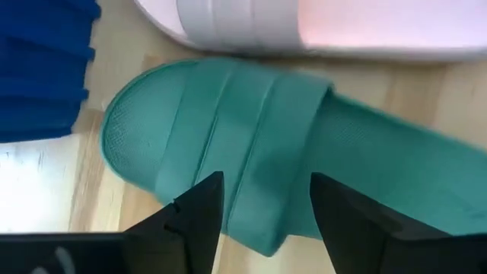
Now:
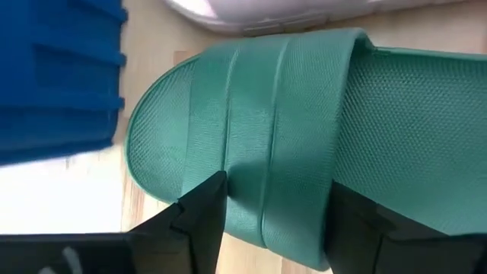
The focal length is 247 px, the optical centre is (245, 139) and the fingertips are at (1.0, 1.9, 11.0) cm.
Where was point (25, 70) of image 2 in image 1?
out of view
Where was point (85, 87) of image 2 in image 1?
[51, 78]
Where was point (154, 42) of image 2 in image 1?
[125, 42]
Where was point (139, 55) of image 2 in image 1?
[108, 52]
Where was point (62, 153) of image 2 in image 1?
[19, 139]
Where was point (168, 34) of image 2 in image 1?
[139, 38]
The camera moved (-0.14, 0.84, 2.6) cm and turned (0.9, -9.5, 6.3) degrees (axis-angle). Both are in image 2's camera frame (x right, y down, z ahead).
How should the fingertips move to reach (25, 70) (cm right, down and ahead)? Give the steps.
In image 1: out of view, so can't triangulate
Depth by eye ≈ 12.5 cm
Right of the camera ≈ -11.3 cm
Down from the camera ≈ -3.5 cm
From the fingertips = (right, down, depth) − fingertips = (-11.3, -3.5, 12.5) − (1.0, 1.9, 11.0) = (-12.3, -5.4, 1.5) cm
Is that point where the fingertips would close? no
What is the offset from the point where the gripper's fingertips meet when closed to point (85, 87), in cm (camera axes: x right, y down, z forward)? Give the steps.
In image 1: (51, 78)
Lens distortion: small
With the camera's turn undone = (51, 78) rotated by (-0.9, 9.5, -6.3) degrees = (106, 105)
Shift in x = 106 − 85 = 21 px
Pixels from centre = 106 − 245 = -139 px
Depth = (focal length × move right − pixels from centre × move ahead) / shift = (247 × (-0.14) − (-139) × 2.6) / 21 = (-34.58 − (-361.4)) / 21 = 326.82 / 21 = 15.6 cm
Right of the camera ≈ -10.3 cm
Down from the camera ≈ -3.3 cm
From the fingertips = (right, down, depth) − fingertips = (-10.3, -3.3, 15.6) − (1.0, 1.9, 11.0) = (-11.3, -5.2, 4.6) cm
Is that point where the fingertips would close? no
